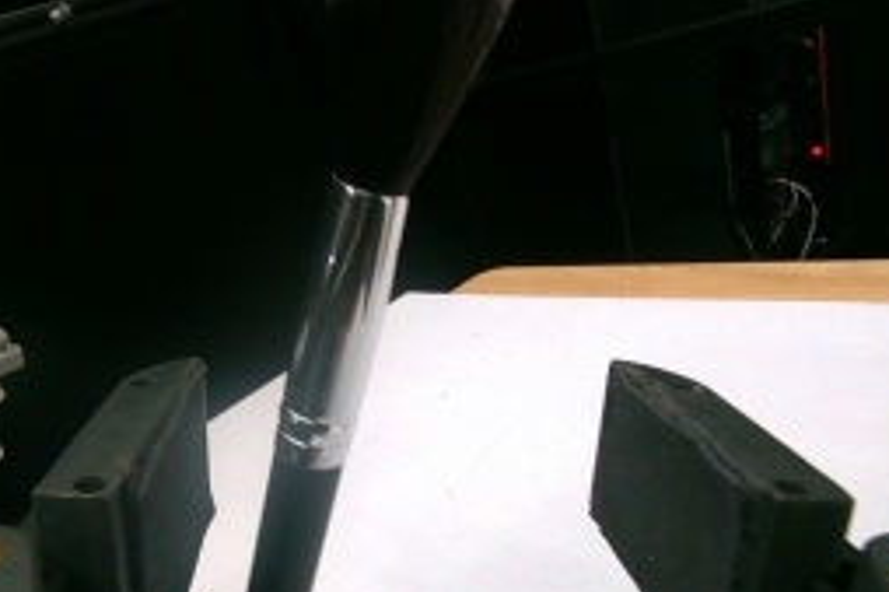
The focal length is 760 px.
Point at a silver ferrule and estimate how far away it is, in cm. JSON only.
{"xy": [362, 222], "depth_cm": 11.0}
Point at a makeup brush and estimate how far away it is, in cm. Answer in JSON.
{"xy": [414, 19], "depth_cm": 7.6}
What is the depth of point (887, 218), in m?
1.61
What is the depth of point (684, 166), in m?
1.44
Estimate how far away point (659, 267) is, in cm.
55.8
